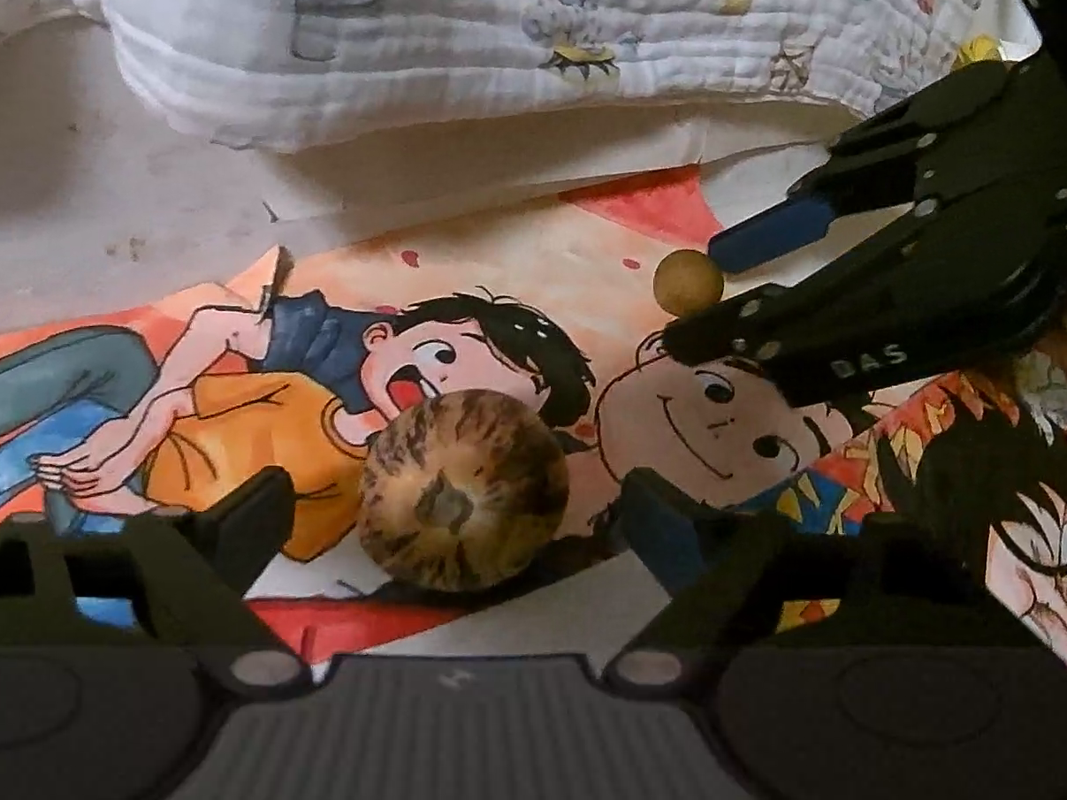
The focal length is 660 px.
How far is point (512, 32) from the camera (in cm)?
18.0
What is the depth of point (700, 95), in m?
0.248
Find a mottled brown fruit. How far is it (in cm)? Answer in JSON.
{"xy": [464, 489], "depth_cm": 14.5}
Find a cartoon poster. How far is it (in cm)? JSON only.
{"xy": [100, 377], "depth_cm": 20.8}
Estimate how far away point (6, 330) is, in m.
0.215
